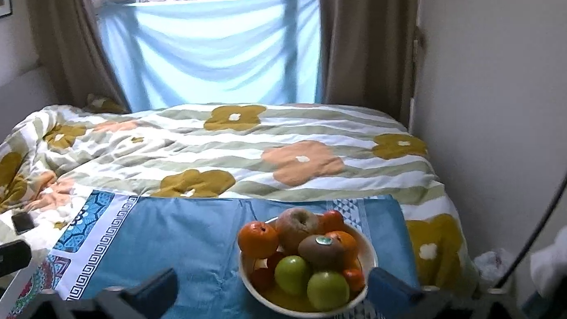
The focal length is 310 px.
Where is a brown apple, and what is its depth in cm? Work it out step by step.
Pixel: (297, 222)
Edges: (280, 241), (313, 213)
Size in pixels = sqrt((313 - 280)**2 + (241 - 213)**2) = 43 px
Real size ~ 6.7 cm
Depth = focal length * real size / size in pixels = 310 * 6.7 / 43 = 48.3 cm
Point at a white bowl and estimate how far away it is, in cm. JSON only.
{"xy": [368, 257], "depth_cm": 44.3}
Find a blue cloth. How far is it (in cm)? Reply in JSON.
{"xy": [256, 47], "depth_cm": 160.3}
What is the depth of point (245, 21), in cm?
151.0
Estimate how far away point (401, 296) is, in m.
0.094
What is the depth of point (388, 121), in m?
1.381
